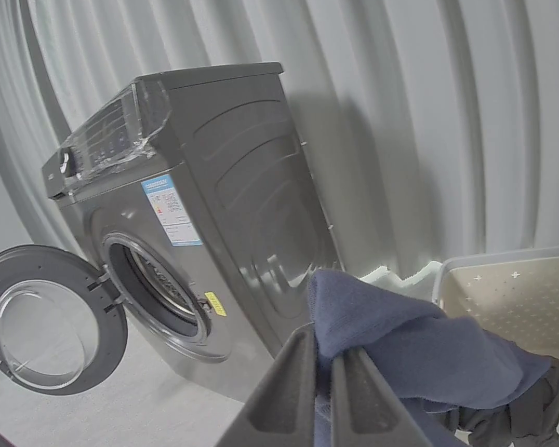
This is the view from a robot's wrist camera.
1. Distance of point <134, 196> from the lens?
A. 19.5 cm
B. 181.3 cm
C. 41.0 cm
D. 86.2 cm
C.
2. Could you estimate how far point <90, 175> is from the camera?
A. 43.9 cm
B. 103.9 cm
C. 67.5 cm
A.
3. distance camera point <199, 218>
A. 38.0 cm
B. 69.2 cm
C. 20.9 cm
A.
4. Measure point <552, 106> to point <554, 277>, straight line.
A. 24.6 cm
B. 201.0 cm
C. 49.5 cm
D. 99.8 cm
C.
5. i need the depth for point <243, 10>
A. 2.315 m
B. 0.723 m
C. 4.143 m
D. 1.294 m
B.
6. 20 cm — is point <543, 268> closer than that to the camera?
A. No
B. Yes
A.
